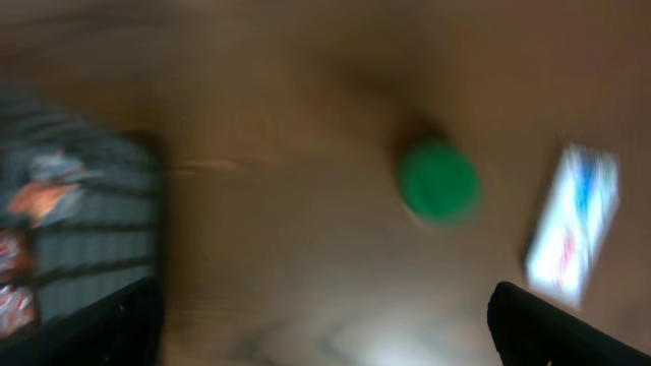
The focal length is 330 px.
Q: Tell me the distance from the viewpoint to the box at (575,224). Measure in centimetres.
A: 35
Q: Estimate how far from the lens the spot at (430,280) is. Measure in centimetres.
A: 36
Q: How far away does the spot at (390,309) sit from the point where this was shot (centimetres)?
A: 37
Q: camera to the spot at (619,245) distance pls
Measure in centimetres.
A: 34
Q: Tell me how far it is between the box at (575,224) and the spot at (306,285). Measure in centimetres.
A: 30
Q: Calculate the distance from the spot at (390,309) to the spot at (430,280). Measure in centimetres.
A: 6
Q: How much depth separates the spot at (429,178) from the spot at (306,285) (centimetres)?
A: 8
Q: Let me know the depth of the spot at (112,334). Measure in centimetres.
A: 8
